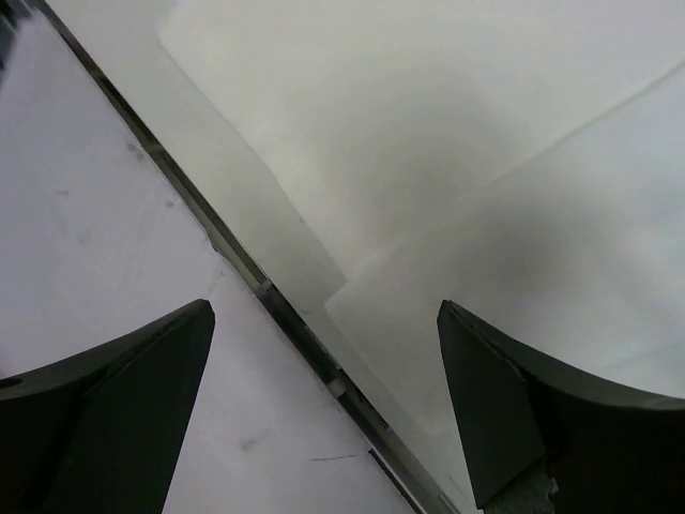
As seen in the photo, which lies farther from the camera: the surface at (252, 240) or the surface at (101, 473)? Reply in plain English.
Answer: Between the surface at (252, 240) and the surface at (101, 473), the object deeper in the scene is the surface at (252, 240).
